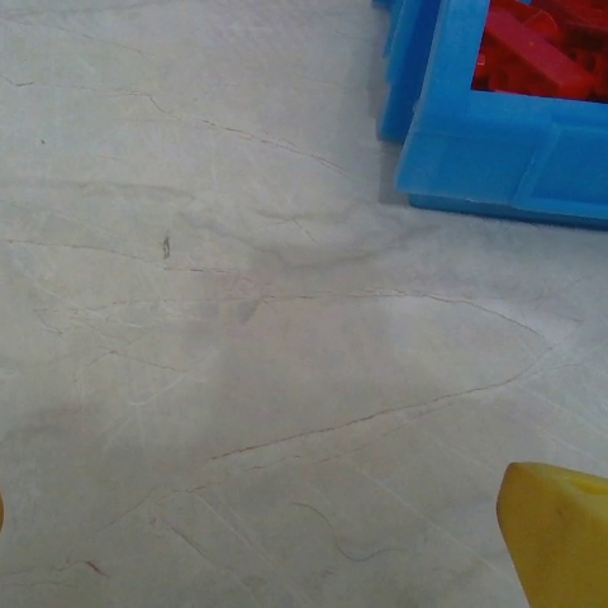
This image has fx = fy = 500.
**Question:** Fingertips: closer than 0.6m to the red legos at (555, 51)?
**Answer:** Yes

